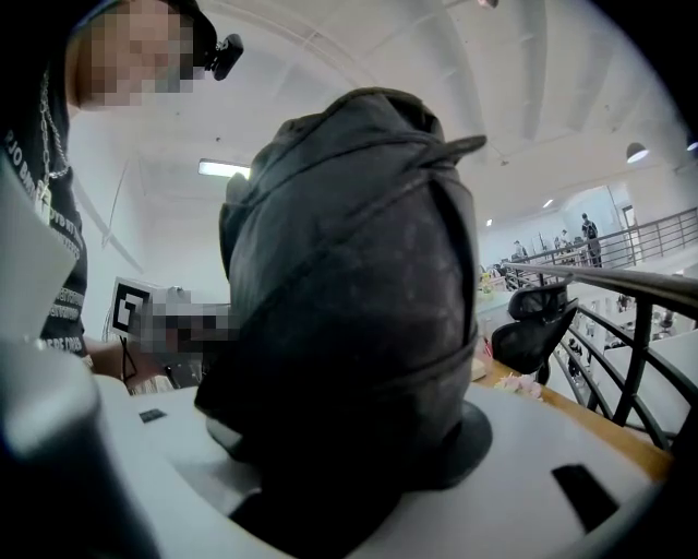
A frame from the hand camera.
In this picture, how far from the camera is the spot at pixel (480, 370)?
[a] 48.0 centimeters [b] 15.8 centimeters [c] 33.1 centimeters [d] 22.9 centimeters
a
